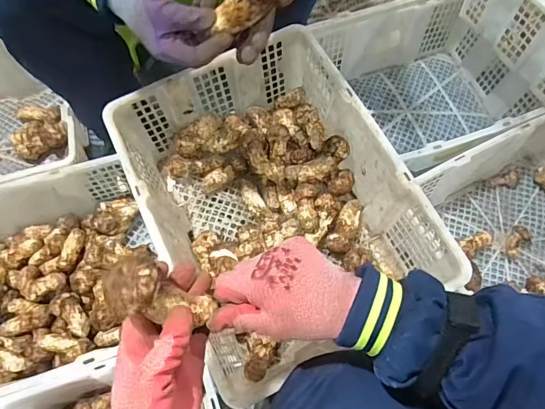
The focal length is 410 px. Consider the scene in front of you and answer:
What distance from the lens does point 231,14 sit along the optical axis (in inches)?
17.60

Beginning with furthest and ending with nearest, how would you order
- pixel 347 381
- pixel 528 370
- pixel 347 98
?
pixel 347 98 → pixel 347 381 → pixel 528 370

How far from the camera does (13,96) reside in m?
0.987

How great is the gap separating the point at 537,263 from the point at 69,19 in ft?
3.119

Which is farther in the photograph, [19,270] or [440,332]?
[19,270]

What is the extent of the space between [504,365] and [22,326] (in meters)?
0.763

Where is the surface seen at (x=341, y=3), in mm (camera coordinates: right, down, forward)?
(181, -528, 1083)

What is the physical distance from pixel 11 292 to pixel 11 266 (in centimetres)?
5.2

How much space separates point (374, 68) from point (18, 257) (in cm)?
87.4

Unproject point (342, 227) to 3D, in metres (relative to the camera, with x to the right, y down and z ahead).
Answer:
(0.117, 0.038, 0.673)

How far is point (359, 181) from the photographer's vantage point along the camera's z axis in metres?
0.684

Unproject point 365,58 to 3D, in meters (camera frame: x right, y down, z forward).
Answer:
(0.215, -0.338, 0.949)

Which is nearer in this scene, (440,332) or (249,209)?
(440,332)

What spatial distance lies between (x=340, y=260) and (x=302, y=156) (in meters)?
0.184

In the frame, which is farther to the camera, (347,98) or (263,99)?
(263,99)

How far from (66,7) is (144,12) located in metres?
0.177

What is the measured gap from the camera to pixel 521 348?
10.42 inches

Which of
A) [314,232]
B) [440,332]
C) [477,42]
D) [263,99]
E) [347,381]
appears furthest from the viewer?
[477,42]

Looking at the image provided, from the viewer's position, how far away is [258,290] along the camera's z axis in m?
0.321

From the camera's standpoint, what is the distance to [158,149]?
0.740 meters

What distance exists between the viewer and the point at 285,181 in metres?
0.706

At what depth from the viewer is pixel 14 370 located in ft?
2.213

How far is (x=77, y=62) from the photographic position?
0.634m
